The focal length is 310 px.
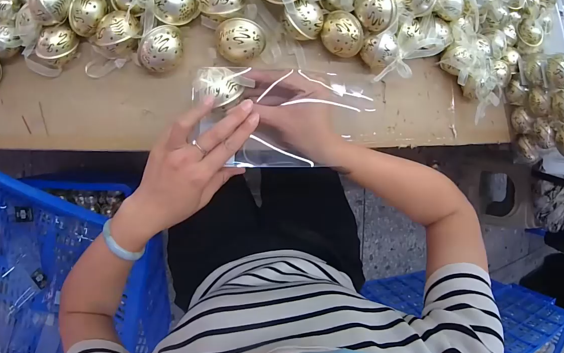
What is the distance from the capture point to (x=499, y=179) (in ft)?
4.758

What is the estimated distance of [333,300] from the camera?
287 mm

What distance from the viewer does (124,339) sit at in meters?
0.568

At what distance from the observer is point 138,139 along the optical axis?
350 mm

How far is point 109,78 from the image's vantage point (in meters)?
0.332

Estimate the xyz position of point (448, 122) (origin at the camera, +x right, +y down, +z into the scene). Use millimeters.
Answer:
(268, -77, 439)

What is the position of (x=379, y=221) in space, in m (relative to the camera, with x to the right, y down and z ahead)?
(0.421, 0.202, 1.282)

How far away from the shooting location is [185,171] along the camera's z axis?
295 mm

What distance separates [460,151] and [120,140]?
1.341 meters

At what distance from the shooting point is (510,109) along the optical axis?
0.466m

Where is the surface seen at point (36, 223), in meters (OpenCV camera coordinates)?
(-0.688, 0.164, 0.663)

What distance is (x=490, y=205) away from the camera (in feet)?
4.661

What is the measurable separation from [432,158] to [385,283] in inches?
23.87

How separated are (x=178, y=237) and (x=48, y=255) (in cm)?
50.1

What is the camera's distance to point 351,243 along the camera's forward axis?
1.962ft

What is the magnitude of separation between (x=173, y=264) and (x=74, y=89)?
349 millimetres
